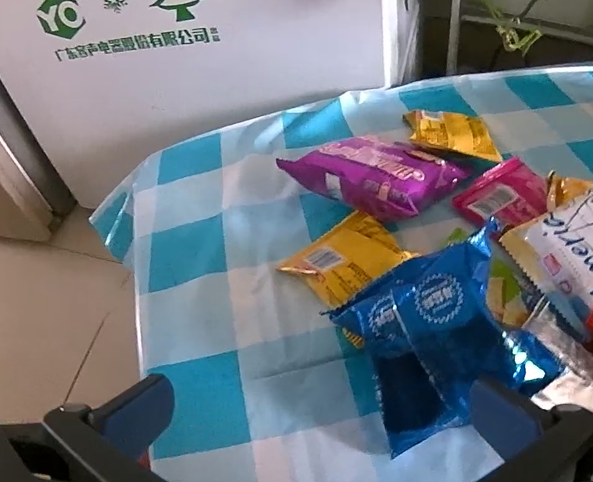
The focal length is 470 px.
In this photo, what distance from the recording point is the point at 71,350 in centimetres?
61.3

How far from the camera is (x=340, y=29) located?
367 mm

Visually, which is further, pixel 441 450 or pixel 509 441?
pixel 441 450

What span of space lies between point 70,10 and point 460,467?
52.4 cm

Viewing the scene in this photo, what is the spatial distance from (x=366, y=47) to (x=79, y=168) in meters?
0.479

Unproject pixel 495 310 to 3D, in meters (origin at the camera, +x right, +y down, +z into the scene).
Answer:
(0.105, 0.036, 0.229)

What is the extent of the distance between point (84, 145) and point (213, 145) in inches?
12.33

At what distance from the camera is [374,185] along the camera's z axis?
261mm

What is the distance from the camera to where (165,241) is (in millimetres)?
320

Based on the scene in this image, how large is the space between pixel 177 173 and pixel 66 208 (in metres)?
0.508

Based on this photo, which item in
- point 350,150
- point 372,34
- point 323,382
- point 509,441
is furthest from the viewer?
point 372,34

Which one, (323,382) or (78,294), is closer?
(323,382)

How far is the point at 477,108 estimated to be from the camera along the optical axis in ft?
1.238

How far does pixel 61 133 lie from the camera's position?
0.591 meters

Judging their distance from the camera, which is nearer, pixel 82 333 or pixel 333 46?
pixel 333 46

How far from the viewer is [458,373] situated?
17.1cm

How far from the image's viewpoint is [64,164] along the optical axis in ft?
2.144

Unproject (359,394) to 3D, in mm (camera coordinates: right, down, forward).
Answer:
(32, 78, 227)

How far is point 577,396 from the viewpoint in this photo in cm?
17.9

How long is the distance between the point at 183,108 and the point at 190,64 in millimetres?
63

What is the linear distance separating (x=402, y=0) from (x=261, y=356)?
1.207 feet

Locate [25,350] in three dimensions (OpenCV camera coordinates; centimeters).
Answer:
(-42.8, 16.4, 62.5)

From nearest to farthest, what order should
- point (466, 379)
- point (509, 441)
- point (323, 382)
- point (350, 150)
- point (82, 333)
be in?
1. point (509, 441)
2. point (466, 379)
3. point (323, 382)
4. point (350, 150)
5. point (82, 333)
